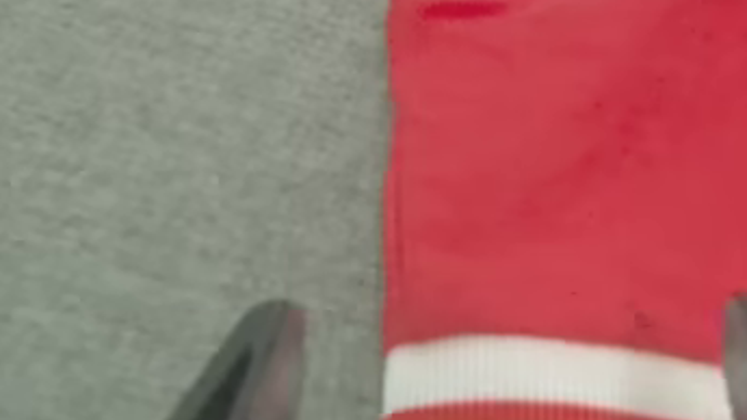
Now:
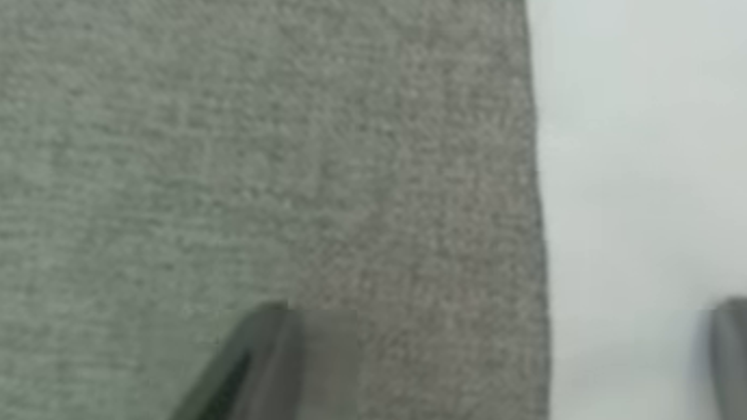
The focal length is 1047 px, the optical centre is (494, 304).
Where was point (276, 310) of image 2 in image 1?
moved
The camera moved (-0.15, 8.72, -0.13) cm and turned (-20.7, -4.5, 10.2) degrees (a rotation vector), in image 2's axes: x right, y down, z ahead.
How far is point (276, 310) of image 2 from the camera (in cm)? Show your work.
In image 1: it moved, so can't triangulate
Depth ~ 10.0 cm
